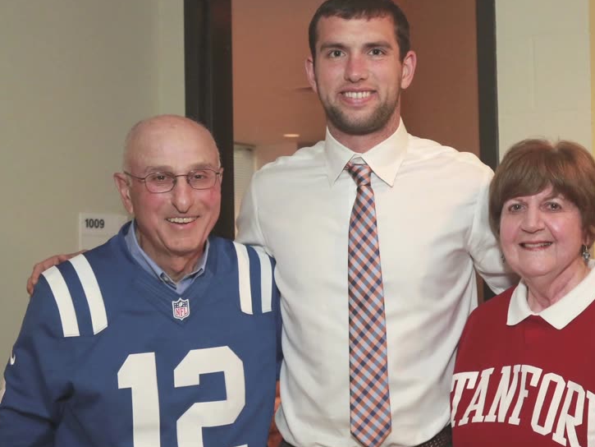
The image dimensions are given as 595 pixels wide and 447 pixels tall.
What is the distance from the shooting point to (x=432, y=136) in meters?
3.44

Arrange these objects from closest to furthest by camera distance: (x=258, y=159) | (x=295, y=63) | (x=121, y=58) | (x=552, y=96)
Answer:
(x=552, y=96), (x=121, y=58), (x=295, y=63), (x=258, y=159)

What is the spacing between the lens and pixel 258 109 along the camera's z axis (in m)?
8.96

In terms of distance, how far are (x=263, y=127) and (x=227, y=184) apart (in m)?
7.31

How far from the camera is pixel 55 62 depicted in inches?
103

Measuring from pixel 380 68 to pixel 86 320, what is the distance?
893 millimetres

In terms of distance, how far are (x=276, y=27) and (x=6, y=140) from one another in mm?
3238

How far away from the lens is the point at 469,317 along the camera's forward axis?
5.71 ft

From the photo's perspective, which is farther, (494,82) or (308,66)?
(494,82)

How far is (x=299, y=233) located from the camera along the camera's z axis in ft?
6.09

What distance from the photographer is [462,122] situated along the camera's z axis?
9.94 ft

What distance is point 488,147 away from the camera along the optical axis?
246cm

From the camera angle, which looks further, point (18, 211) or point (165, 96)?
point (165, 96)

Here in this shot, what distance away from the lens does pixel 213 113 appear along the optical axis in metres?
3.02

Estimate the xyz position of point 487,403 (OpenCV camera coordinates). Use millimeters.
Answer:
(396, 376, 1541)

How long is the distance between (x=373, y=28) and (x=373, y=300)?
25.9 inches

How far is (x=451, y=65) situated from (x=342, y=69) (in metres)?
1.50

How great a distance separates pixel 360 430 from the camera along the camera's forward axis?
66.1 inches

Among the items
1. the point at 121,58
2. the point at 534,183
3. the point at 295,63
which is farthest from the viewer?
the point at 295,63

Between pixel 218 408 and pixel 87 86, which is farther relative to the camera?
pixel 87 86

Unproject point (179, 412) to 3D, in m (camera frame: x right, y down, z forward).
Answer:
(-0.26, 0.41, 1.66)

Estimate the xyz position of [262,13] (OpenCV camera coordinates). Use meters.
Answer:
(-0.23, -1.37, 5.03)

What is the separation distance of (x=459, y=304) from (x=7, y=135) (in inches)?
58.2
